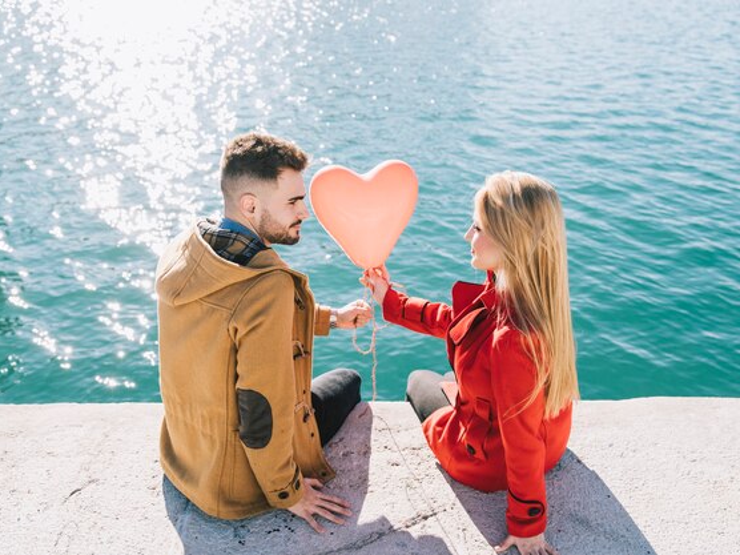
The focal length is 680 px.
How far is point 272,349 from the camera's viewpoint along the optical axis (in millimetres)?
3071

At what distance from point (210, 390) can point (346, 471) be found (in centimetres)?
126

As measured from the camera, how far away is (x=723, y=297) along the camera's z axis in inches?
367

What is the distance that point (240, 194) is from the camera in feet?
10.6

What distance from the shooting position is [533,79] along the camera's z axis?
71.0 feet

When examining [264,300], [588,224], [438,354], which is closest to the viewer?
[264,300]

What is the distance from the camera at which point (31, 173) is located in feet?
42.8

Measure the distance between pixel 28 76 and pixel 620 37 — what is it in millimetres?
22577

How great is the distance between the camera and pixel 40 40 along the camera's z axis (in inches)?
940

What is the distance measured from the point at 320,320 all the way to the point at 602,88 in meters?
18.7

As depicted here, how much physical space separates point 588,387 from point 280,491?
525 cm

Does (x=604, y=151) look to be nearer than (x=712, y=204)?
No

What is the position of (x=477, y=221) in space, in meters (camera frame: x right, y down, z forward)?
(0.55, -0.29, 3.45)

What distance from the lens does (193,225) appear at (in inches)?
129

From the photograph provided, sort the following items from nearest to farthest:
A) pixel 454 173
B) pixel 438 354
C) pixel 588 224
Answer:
pixel 438 354
pixel 588 224
pixel 454 173

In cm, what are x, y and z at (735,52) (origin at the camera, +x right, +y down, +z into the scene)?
(1358, -836, 2512)

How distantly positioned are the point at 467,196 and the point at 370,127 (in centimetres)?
491

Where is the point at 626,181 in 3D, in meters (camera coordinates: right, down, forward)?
(5.01, -1.87, 13.20)

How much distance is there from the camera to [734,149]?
49.5ft

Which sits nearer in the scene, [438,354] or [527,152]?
[438,354]

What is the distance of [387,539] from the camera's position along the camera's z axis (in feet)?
11.9

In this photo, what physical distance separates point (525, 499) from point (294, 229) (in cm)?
177

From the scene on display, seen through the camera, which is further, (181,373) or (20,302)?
(20,302)
